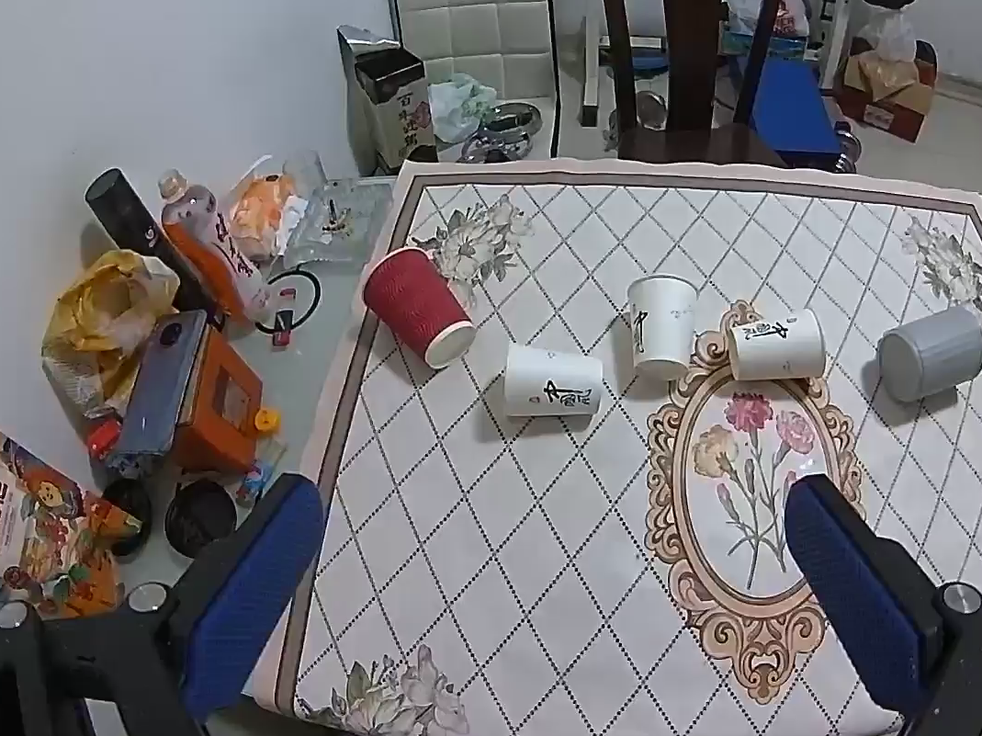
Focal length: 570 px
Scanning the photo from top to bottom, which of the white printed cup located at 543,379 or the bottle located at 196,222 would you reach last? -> The white printed cup.
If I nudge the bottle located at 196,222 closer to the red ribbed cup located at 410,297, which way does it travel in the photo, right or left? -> Right.
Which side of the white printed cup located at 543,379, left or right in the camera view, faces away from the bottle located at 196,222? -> Right.
